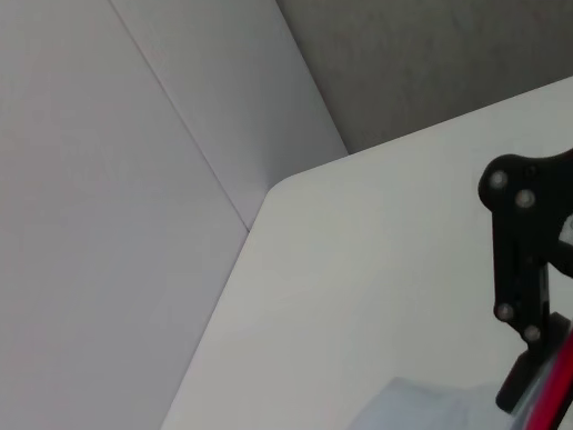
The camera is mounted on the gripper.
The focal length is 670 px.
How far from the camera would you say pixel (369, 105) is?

Roughly 35.4 in.

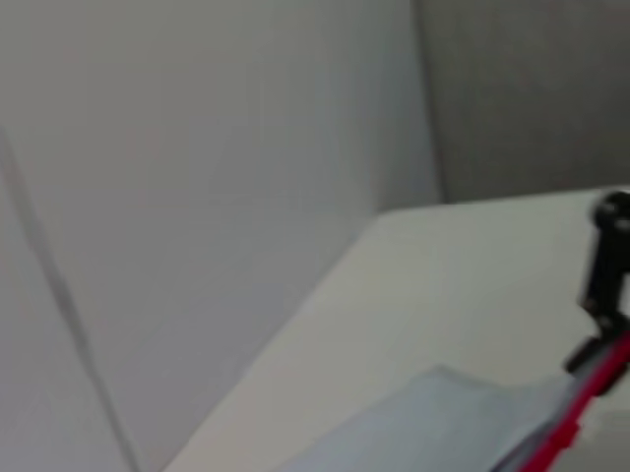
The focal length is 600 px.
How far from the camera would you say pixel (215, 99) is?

Roughly 18.2 in.

